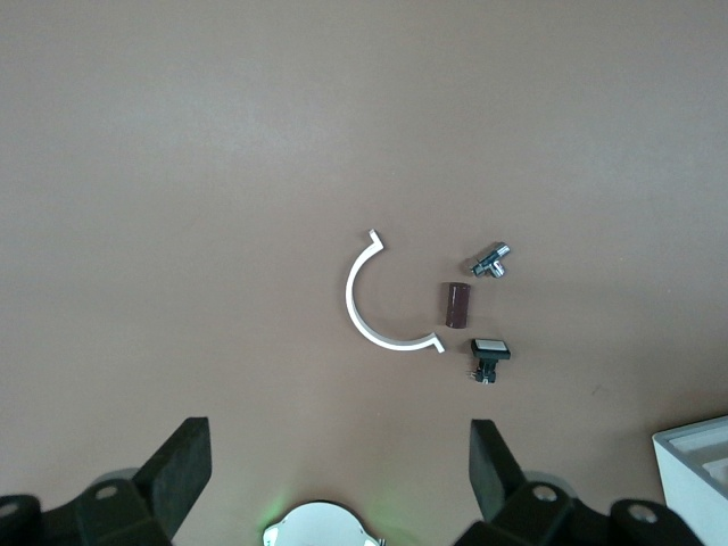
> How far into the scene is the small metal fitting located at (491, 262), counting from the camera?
around 23.9 in
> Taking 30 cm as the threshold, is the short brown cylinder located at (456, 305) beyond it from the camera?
yep
